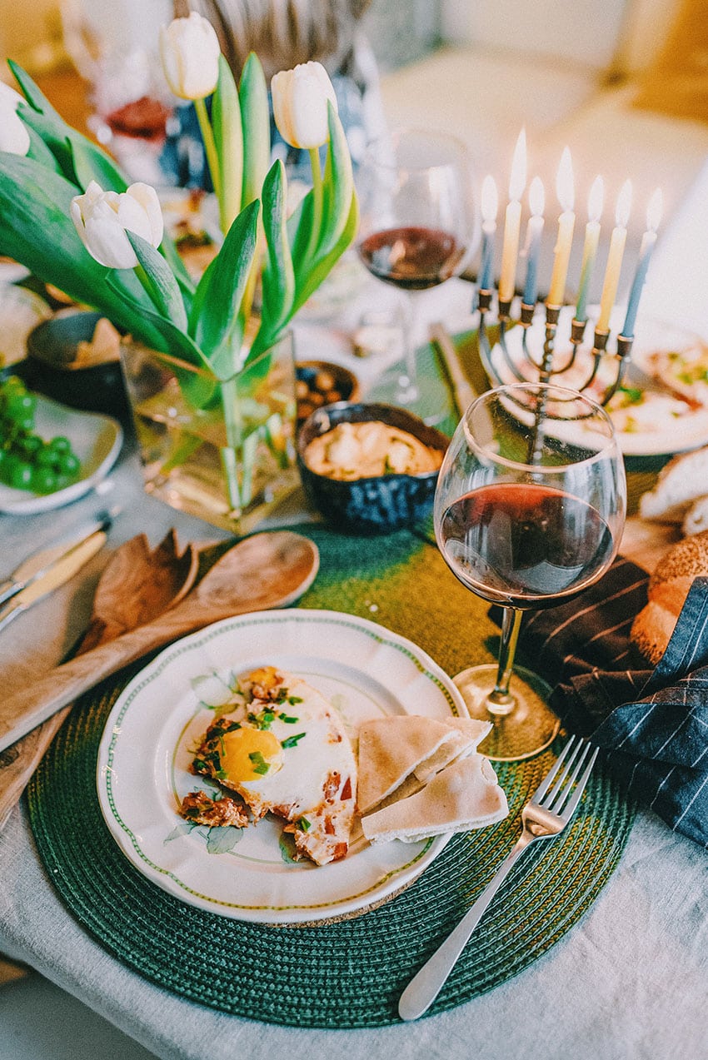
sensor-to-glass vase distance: 0.841 m
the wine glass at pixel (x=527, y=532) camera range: 0.628 m
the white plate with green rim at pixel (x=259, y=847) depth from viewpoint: 0.630 m
